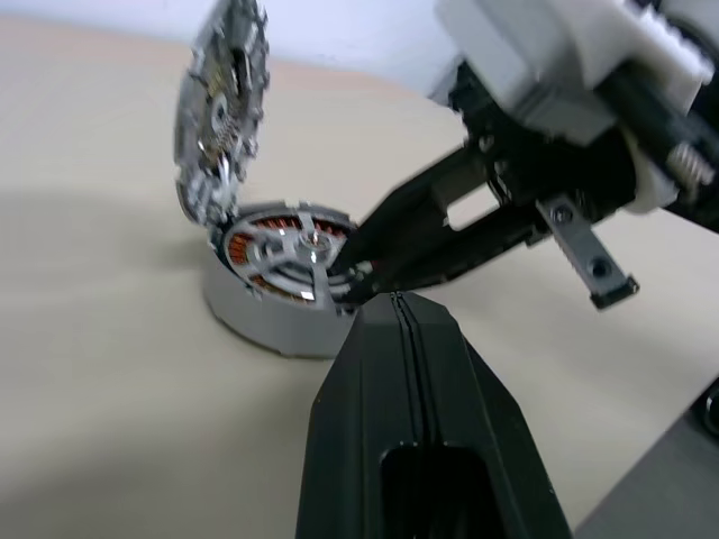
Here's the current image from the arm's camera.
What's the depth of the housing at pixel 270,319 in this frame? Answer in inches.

6.8 in

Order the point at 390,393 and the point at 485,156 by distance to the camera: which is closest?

the point at 390,393

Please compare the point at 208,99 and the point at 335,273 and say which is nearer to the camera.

the point at 208,99

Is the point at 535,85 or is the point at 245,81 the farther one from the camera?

the point at 245,81

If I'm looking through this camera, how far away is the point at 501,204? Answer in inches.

6.1 in

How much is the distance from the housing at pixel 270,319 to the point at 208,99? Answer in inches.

3.2 in

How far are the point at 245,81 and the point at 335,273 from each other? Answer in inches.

3.2 in

